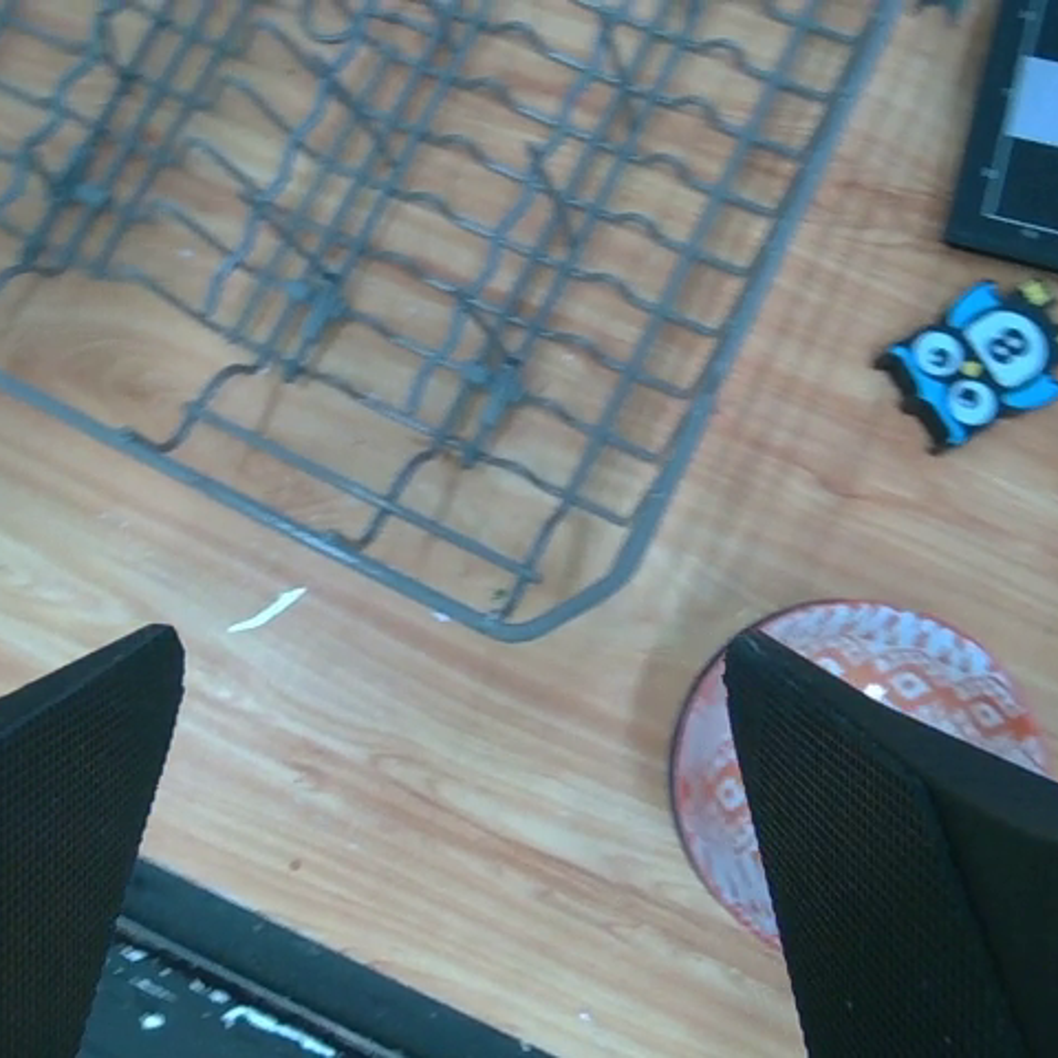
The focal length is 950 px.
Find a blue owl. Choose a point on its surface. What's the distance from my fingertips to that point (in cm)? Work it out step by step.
Where the fingertips would meet: pixel (449, 648), depth ≈ 14.9 cm
Blue owl: pixel (973, 369), depth ≈ 37.1 cm
Forward = object depth − fingertip depth = 37.1 − 14.9 = 22.2 cm
Right of the fingertips ≈ 19.7 cm
Down from the fingertips ≈ -8.0 cm
Total distance = √(forward² + right² + down²) = √(22.2² + 19.7² + (-8.0)²) = 30.7 cm
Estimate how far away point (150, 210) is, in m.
0.416
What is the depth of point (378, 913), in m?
0.374
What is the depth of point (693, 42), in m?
0.410
